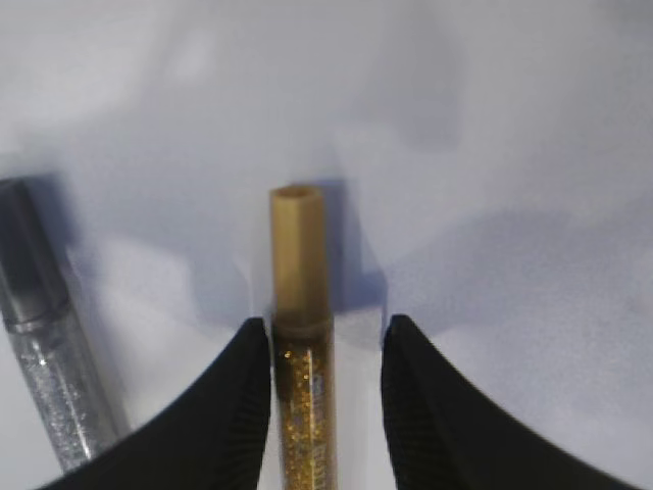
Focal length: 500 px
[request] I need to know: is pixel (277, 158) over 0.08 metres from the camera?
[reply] Yes.
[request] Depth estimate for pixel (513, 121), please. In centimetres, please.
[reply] About 10.7 centimetres.
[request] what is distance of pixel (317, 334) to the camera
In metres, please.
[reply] About 0.110 metres.
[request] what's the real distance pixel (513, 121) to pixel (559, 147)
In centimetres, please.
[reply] About 1.2 centimetres.
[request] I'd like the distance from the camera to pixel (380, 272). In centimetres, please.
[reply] About 12.0 centimetres.
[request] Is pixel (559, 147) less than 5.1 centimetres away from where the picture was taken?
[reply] No.
